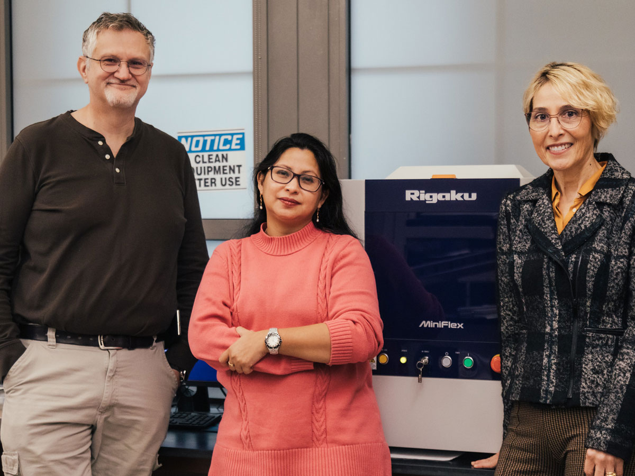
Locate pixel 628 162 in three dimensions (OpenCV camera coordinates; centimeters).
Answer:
(113, -27, 233)

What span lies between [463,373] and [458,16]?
150 centimetres

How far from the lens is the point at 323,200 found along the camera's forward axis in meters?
1.64

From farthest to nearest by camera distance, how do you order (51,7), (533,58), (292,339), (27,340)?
(51,7) > (533,58) > (27,340) > (292,339)

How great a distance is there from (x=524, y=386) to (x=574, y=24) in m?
1.58

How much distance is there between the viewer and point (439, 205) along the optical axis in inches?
67.1

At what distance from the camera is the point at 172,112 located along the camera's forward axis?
284 centimetres

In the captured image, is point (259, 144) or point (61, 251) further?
point (259, 144)

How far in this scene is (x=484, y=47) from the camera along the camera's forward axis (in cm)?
249

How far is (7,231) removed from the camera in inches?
65.3

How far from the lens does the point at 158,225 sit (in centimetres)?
175

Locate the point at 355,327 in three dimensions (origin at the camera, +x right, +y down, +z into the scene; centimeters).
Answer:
(8, 20, 142)

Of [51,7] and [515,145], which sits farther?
[51,7]

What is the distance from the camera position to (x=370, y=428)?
1483 mm

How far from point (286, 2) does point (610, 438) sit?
203 centimetres

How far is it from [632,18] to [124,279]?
1.99 m

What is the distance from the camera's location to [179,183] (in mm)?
1868

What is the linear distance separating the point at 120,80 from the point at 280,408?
94cm

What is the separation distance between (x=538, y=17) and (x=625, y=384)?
5.34 feet

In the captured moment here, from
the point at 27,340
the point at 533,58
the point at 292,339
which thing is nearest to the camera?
the point at 292,339

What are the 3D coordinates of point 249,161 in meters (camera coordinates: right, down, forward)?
(-0.29, -0.32, 2.72)

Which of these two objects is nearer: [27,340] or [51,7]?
[27,340]

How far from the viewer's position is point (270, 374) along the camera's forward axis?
1.48 metres
